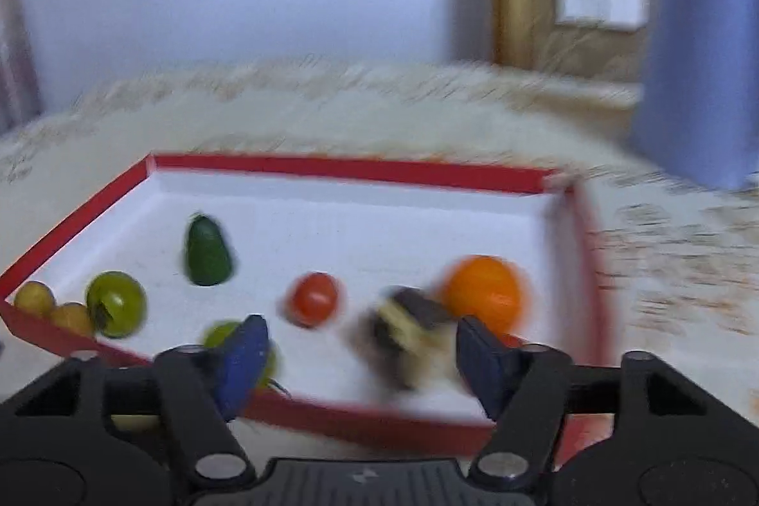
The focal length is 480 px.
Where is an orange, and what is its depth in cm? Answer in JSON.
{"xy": [482, 293], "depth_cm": 20.3}
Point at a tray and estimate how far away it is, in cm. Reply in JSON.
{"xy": [369, 425], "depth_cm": 15.7}
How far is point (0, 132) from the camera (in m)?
1.04
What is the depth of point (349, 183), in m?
0.33
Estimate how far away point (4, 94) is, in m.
1.03
